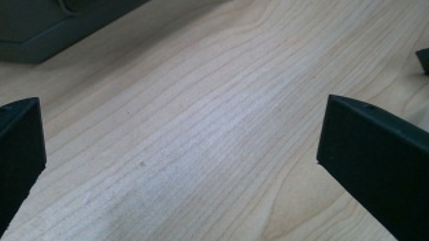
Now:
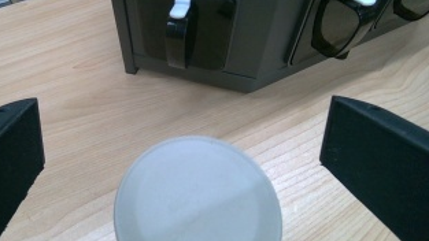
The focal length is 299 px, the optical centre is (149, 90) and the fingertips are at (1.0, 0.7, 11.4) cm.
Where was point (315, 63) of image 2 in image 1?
[145, 1]
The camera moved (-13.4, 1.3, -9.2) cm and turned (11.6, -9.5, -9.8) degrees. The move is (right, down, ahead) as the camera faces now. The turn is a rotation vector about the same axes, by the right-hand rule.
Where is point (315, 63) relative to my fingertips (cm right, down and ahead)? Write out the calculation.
Same point in image 1: (145, 1)
Lens distortion: small
With the camera's turn undone = (145, 1) rotated by (-11.6, 9.5, 9.8) degrees = (204, 68)
Shift in x = 204 - 315 = -111 px
Pixels from centre = 204 - 149 = 55 px
Depth = (focal length × move right - pixels from centre × move ahead) / shift = (299 × (-13.4) - 55 × (-9.2)) / (-111) = (-4006.6 - (-506)) / (-111) = -3500.6 / (-111) = 31.5 cm
Right of the camera ≈ 17.7 cm
Down from the camera ≈ -2.9 cm
Offset = (right, down, depth) - fingertips = (17.7, -2.9, 31.5) - (1.0, 0.7, 11.4) = (16.7, -3.6, 20.1) cm
Would closing now pinch that exact spot? no
